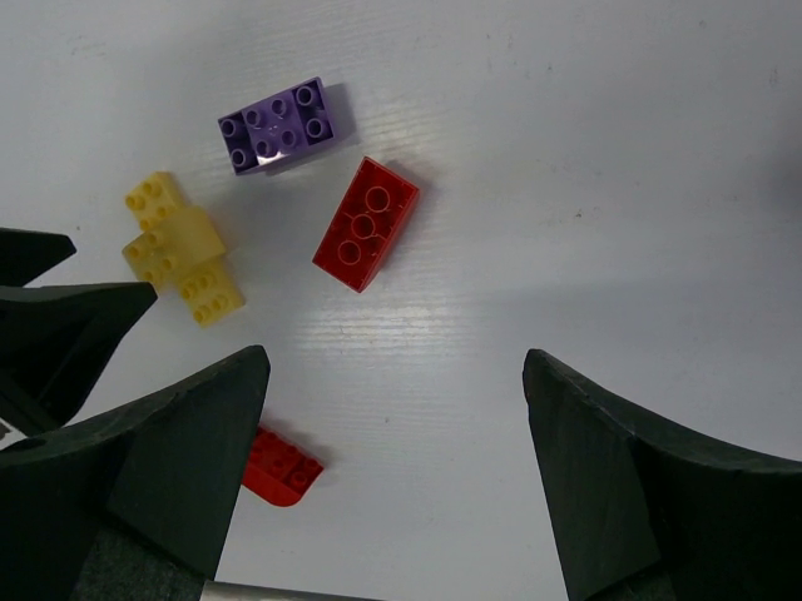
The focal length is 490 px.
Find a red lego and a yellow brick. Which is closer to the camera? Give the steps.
Red lego: at (377, 205), depth ≈ 25.3 cm
Yellow brick: at (209, 293), depth ≈ 29.7 cm
Depths: 25.3 < 29.7
Answer: red lego
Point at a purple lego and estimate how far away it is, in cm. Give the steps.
Location: (282, 128)
Edges: (266, 99), (291, 159)
Apparent size = √((291 - 266)² + (159 - 99)²) = 65 px
Real size ≈ 3.3 cm
Depth = focal length × real size / apparent size = 490 × 3.3 / 65 = 24.9 cm
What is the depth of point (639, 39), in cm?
21.8
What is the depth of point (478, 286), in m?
0.27
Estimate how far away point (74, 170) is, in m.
0.32
